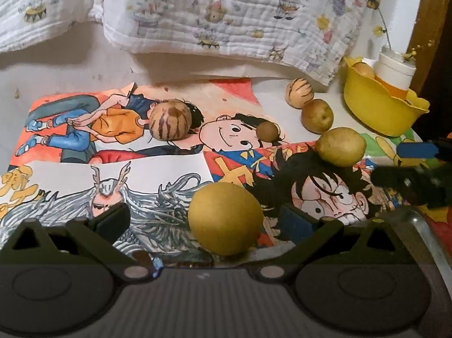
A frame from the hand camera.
- the striped brown fruit at [171, 116] vs the round yellow fruit at [225, 216] nearer: The round yellow fruit.
- width across the striped brown fruit at [171, 116]: 5 cm.
- the yellow bowl distance to camera: 32 cm.
- viewer distance to the small brown fruit at [317, 116]: 31 cm.
